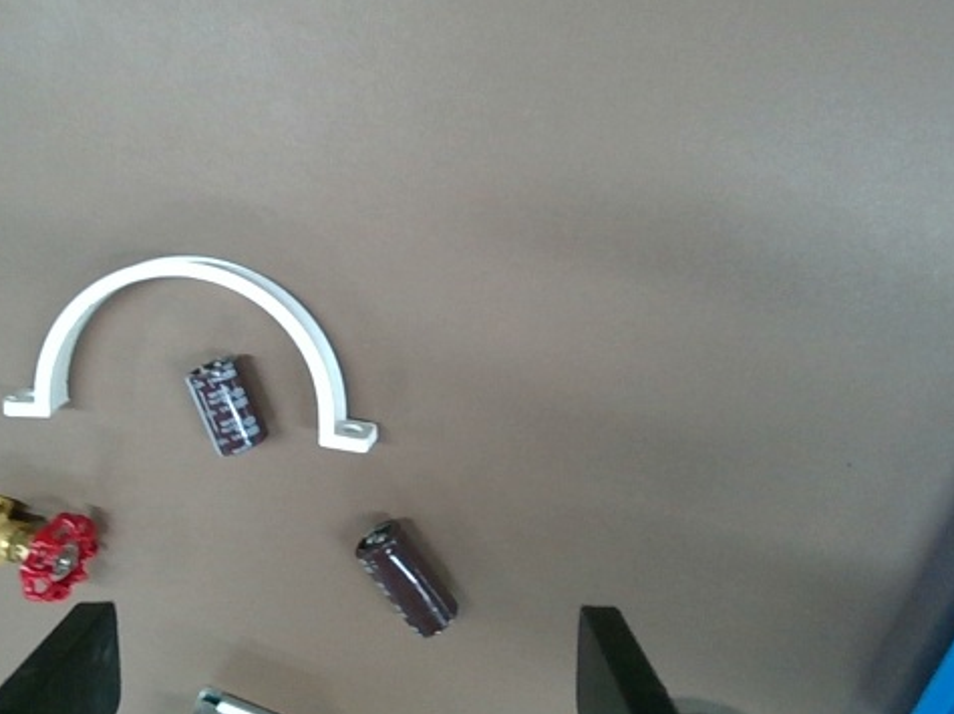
To bring the tool in line with the red valve handle seen at (61, 548), nudge it left.
To bring the tool in line with the white curved clip seen at (339, 435), nudge it left.
The side offset from the fingertips to the dark brown cylindrical capacitor seen at (387, 552) works out to 5 mm right.
